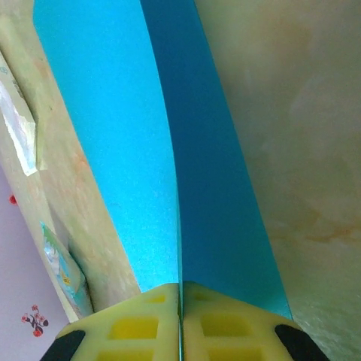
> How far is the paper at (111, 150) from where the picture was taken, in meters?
0.123 m
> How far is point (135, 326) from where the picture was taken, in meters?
0.072 m
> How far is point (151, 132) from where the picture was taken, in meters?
0.095 m
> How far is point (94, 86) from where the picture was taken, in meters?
0.112 m
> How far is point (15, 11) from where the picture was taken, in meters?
0.172 m
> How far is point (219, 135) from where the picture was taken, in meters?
0.074 m
